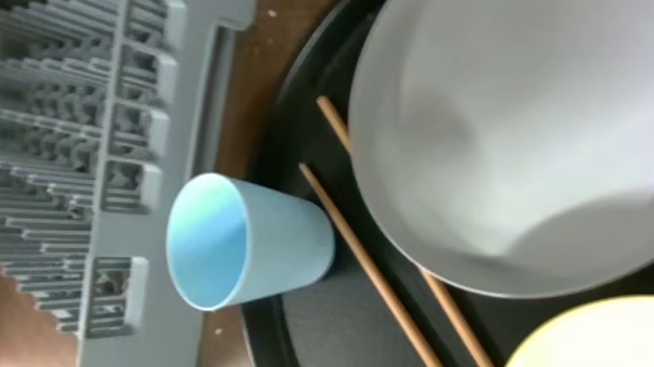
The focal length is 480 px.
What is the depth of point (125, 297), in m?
0.373
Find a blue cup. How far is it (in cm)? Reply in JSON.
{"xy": [248, 244], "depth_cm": 24.6}
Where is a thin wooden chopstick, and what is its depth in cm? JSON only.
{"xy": [473, 346], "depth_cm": 24.6}
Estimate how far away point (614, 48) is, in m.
0.209
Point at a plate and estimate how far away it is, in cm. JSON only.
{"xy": [570, 95], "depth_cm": 22.1}
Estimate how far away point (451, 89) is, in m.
0.261
